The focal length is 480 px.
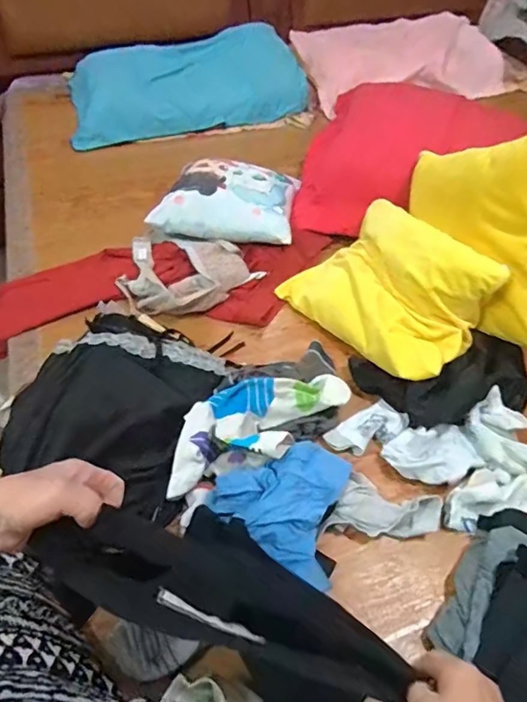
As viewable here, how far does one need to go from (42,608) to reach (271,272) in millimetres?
664

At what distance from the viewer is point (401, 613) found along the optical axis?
61.1 centimetres

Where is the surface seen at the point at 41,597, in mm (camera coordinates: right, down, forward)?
(-263, 293, 564)

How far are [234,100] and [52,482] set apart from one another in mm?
1278

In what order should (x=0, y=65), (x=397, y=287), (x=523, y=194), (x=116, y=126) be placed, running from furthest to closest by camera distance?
1. (x=0, y=65)
2. (x=116, y=126)
3. (x=397, y=287)
4. (x=523, y=194)

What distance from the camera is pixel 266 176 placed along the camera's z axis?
1.045 meters

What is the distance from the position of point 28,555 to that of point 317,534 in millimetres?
373

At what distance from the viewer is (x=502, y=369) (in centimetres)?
77.7

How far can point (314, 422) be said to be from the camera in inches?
29.21

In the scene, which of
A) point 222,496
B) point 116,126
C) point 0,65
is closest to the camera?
point 222,496

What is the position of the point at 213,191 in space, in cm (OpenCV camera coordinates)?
(-10.4, -33.4, 99.8)

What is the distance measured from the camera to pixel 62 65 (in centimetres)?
149.5

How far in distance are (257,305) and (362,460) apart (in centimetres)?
35.7

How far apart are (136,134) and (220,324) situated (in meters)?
0.732

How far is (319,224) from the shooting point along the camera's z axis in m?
1.053

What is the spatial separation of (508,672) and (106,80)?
149.0cm

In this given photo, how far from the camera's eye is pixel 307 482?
0.626 m

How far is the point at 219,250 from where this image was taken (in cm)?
96.7

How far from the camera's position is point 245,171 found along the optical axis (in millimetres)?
1038

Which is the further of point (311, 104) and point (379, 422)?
point (311, 104)

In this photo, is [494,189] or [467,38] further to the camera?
[467,38]

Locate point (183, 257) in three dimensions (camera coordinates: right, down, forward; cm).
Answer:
(-16.3, -19.0, 96.9)

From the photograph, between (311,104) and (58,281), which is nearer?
(58,281)
